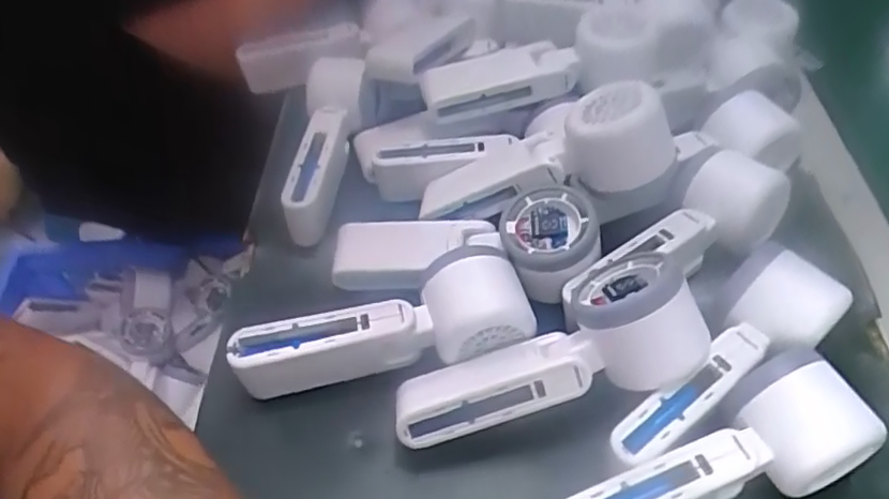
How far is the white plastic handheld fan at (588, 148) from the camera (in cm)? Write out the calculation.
Opposite edges: (419, 216), (668, 121)
Actual size ≈ 17.2 cm
Size in the image = √((668 − 419)² + (216 − 121)²) = 267 px
Focal length ≈ 680 px
Depth = focal length × actual size / size in the image = 680 × 17.2 / 267 = 43.8 cm
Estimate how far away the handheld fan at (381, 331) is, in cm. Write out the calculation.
Opposite edges: (240, 382), (521, 283)
Actual size ≈ 17.2 cm
Size in the image = √((521 − 240)² + (382 − 283)²) = 298 px
Depth = focal length × actual size / size in the image = 680 × 17.2 / 298 = 39.2 cm
